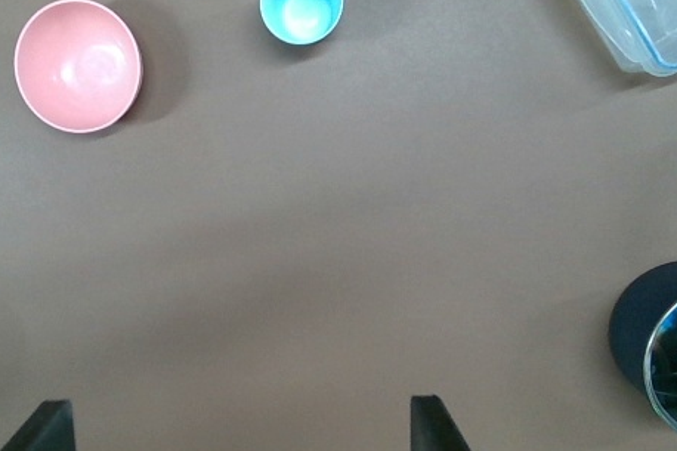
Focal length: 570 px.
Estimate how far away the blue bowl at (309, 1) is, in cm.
56.3
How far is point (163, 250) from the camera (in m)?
0.658
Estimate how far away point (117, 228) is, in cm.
66.1
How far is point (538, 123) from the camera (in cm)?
59.5
